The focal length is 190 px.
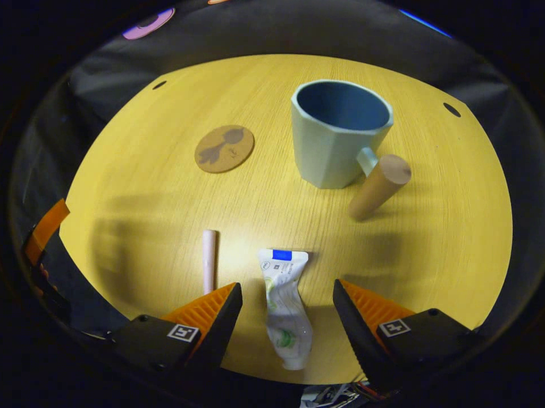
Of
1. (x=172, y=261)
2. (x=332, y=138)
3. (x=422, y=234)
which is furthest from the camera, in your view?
(x=172, y=261)

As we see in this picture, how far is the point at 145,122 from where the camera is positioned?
0.292 m

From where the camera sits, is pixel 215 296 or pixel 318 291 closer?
pixel 215 296

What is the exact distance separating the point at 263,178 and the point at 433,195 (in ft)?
0.699

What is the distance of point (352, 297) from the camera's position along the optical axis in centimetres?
10.3

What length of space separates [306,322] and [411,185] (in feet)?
0.675

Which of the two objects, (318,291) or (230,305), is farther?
(318,291)

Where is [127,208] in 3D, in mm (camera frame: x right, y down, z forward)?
(-232, 6, 222)

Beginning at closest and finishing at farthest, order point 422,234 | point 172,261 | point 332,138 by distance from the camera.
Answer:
point 332,138 < point 422,234 < point 172,261

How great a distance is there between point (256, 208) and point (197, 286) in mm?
119

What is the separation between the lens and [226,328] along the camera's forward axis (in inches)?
3.56

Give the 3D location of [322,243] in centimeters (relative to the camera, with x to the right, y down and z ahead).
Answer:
(4.8, 4.3, 16.7)

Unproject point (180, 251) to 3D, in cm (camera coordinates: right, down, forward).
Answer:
(-10.8, 6.1, 18.6)

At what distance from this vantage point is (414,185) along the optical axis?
170mm

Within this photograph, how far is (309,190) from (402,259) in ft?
0.433

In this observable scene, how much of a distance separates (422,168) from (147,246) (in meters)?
0.380

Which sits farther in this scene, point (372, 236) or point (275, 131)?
point (275, 131)

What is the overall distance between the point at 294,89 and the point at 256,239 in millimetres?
277

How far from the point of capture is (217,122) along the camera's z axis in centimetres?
24.3

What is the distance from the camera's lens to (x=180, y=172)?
222mm

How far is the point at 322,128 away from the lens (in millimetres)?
103

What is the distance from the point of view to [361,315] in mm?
80

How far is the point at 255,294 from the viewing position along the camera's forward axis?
159mm
